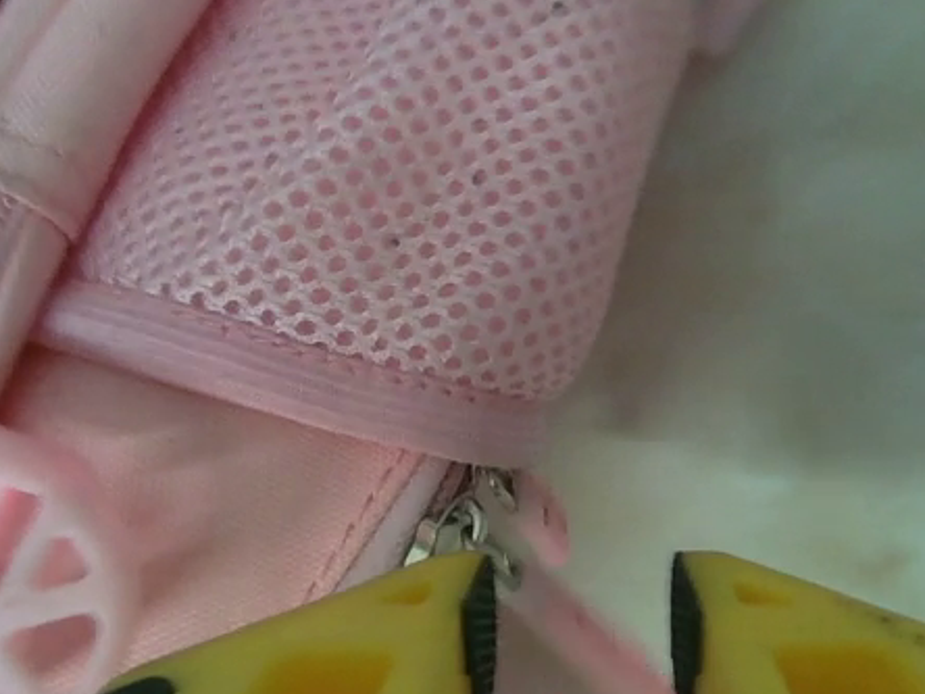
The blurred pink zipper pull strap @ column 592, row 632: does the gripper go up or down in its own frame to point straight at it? Move down.
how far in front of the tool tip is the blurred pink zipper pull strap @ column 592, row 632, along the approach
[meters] Around 0.047 meters to go.
